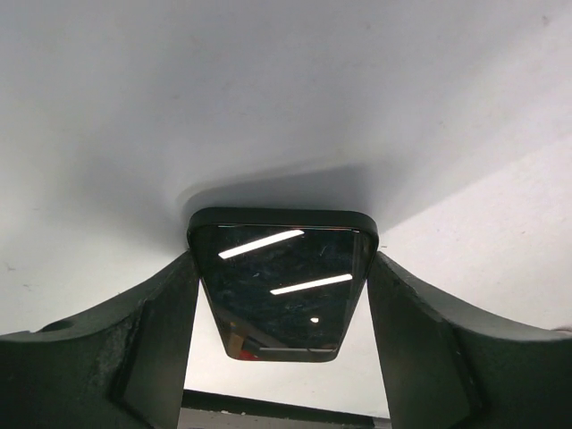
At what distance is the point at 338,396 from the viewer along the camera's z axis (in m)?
0.38

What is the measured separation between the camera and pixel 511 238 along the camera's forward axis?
17.6 centimetres

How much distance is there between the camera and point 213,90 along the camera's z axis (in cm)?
9.3

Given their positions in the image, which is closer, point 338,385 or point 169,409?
point 169,409

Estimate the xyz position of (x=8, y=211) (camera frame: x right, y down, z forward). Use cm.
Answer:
(-9.3, -0.2, 11.4)

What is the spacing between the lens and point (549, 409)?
0.165 ft

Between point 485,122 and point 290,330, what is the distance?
0.12 metres

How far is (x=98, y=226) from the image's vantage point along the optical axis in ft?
0.41

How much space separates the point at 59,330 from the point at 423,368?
84 mm

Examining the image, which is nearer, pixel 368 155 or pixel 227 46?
pixel 227 46

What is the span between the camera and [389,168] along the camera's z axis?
126 mm

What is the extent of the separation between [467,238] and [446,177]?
2.04 inches

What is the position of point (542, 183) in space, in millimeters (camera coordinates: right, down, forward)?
(106, -14, 145)

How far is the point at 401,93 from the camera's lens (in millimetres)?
102

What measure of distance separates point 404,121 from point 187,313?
98mm

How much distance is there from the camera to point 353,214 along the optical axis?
0.14 m

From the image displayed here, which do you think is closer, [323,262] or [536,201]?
[323,262]
